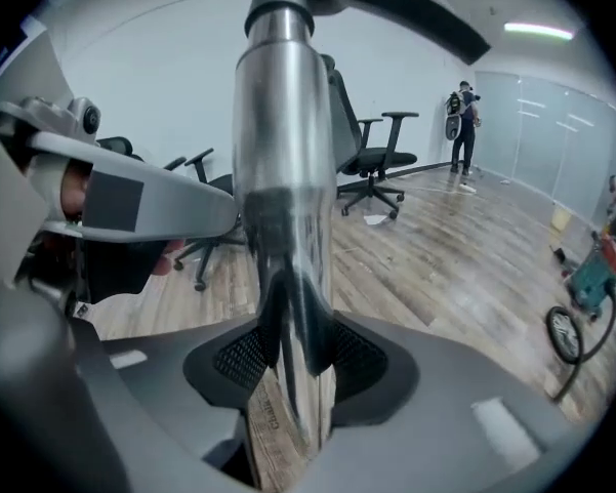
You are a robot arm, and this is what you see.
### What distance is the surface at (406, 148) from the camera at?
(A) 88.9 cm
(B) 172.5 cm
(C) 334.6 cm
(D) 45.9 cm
(B) 172.5 cm

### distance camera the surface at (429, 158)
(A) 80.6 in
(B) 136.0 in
(A) 80.6 in

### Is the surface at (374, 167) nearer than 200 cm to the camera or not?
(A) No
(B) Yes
(B) Yes

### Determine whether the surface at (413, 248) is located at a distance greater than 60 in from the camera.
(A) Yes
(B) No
(B) No

